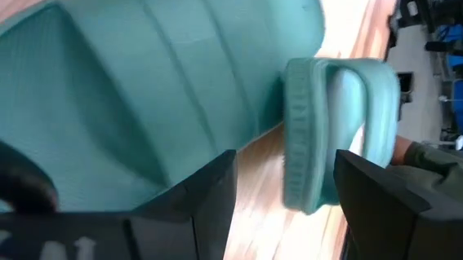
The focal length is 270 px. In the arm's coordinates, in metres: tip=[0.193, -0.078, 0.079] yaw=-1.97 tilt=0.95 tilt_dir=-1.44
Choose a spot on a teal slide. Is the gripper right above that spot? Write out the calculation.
Teal slide: at (145, 57)
Going straight down, the gripper lands at: (169, 153)
Offset right in the image ~ -0.043 m
Offset up in the image ~ 0.041 m
Image right, in the arm's axes = (cos(yaw), sin(yaw)) = (cos(-1.97), sin(-1.97)) = (-0.389, -0.921)
Image up, in the arm's axes = (-sin(yaw), cos(yaw)) = (0.921, -0.389)
Move = offset right * image right + offset up * image up = -0.043 * (-0.389, -0.921) + 0.041 * (0.921, -0.389) = (0.054, 0.024) m
New position = tip + move = (0.193, -0.078) + (0.054, 0.024) = (0.247, -0.054) m
Length of the move = sqrt(0.054**2 + 0.024**2) = 0.059 m
Lined up (within 0.02 m)? 0.059 >= 0.02, so no
